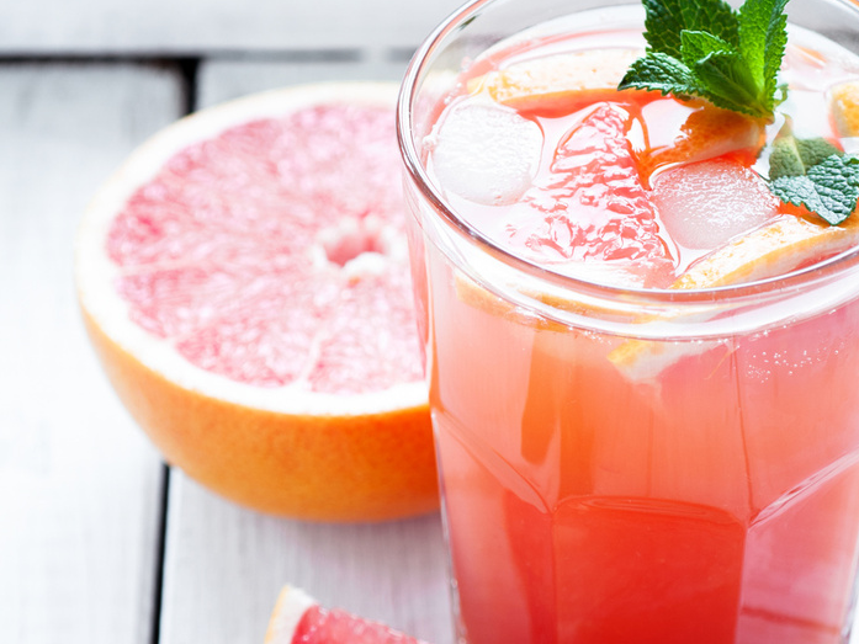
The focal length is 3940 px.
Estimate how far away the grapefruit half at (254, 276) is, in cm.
73.7
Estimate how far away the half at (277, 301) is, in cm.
73.7
